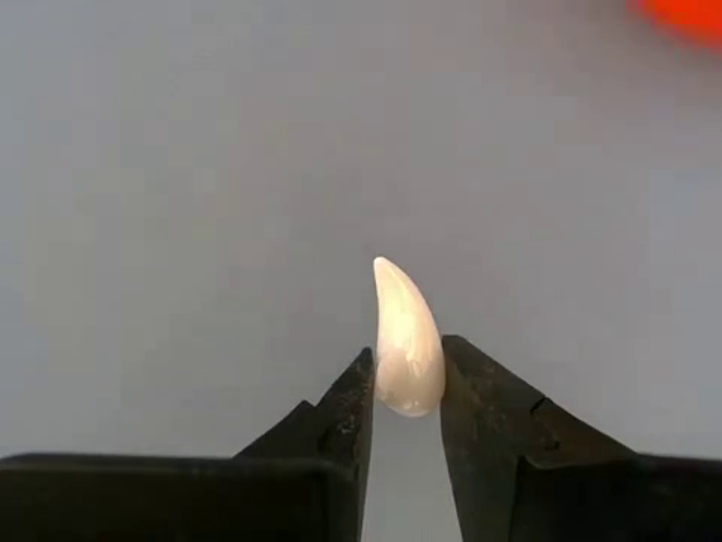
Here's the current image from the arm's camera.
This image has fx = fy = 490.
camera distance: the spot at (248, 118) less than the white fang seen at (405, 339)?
No
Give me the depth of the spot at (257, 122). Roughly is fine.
14 centimeters
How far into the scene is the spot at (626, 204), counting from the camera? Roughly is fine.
14 centimeters
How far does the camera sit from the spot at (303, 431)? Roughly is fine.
6 centimeters
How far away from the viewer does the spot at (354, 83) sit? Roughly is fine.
14 centimeters
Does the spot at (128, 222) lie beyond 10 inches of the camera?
No
